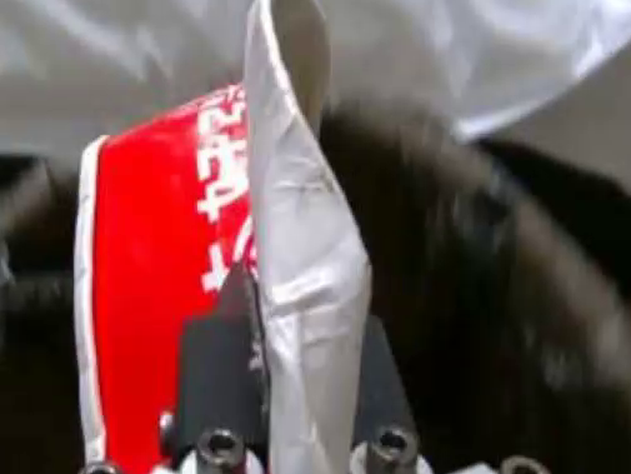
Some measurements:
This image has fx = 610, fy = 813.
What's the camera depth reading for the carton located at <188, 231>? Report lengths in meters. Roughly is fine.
0.15 m
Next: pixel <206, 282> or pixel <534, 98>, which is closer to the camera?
Pixel <206, 282>
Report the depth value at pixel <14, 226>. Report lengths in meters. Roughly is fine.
0.18 m
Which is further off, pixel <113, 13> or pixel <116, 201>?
Pixel <113, 13>
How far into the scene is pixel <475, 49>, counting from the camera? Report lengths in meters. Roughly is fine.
0.56 m
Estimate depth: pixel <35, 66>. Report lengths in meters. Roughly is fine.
0.57 m
